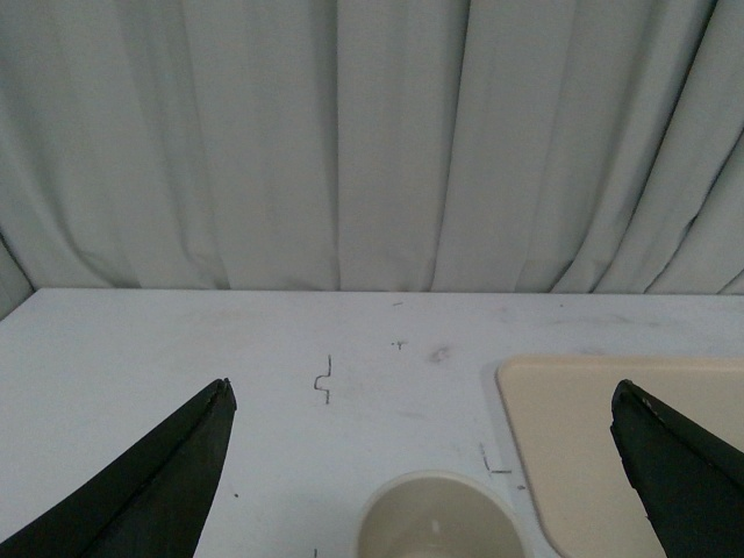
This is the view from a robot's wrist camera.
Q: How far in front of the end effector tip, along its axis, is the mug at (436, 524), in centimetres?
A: 10.3 cm.
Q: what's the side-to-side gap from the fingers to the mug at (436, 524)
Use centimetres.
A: 3.3 cm to the right.
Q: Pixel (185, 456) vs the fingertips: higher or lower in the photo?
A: Lower.
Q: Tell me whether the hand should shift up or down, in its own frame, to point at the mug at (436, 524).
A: Down.
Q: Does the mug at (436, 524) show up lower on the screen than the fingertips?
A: Yes.
